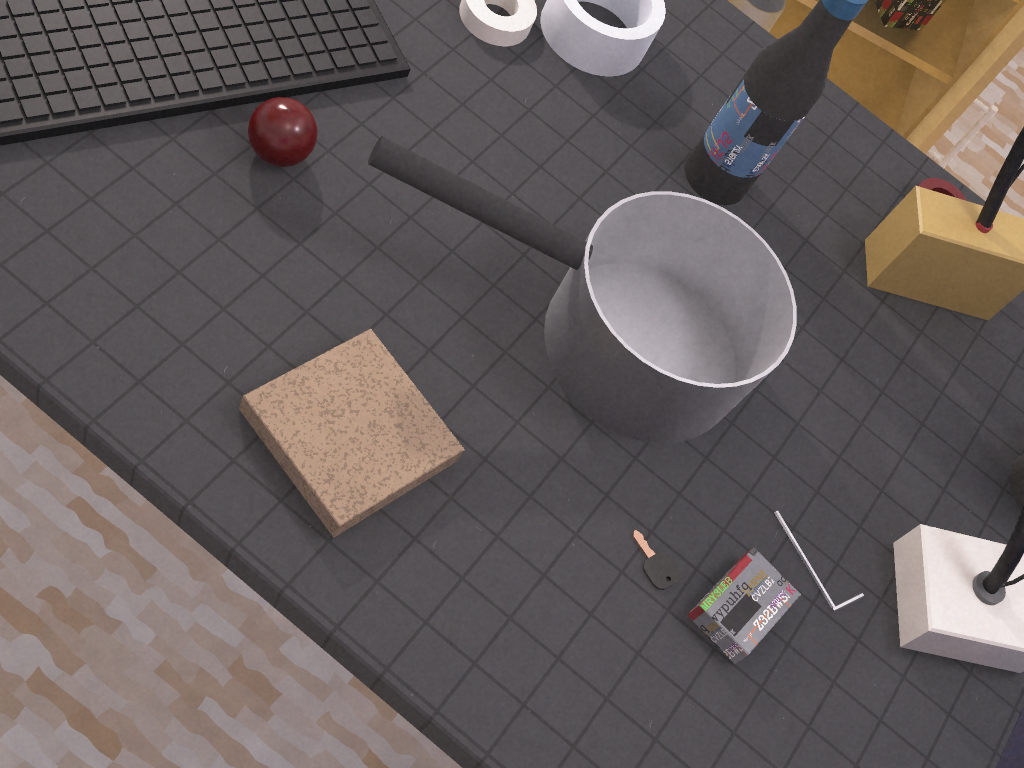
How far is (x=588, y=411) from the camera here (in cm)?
101.3

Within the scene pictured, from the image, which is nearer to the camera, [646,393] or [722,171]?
[646,393]

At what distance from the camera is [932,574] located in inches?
39.09

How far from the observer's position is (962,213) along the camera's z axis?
112.9 centimetres

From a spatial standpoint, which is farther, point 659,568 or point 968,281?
point 968,281

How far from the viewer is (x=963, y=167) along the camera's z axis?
246.1 cm

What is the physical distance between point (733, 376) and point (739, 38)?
15.20 inches

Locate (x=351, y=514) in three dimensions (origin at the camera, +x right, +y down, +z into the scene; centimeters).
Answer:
(-10.7, 8.7, 89.3)

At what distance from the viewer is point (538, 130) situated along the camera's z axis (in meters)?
1.141

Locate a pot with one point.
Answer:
[651,294]

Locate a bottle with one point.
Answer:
[768,105]

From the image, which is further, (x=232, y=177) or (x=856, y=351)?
(x=856, y=351)

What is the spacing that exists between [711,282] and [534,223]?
7.80 inches

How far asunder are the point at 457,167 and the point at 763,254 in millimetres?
258

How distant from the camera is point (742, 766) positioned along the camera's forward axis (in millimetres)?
916

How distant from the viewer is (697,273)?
3.573ft

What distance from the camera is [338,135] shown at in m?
1.071

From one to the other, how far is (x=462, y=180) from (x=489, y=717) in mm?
367

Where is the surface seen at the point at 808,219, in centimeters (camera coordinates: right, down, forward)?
(26.3, -14.6, 119.1)
